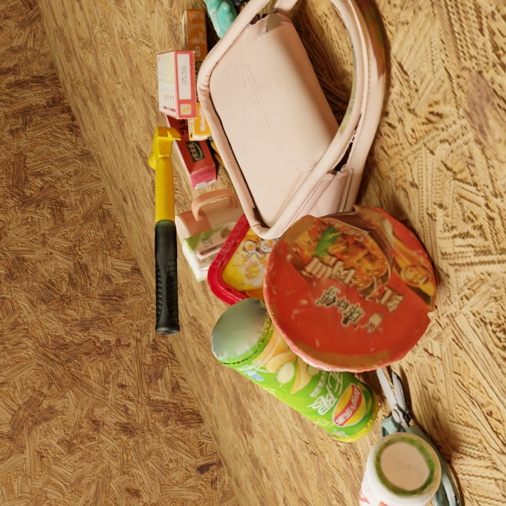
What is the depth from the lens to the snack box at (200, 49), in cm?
82.7
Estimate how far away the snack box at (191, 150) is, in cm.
99.5
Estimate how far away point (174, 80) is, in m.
0.794
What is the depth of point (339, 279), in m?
0.504
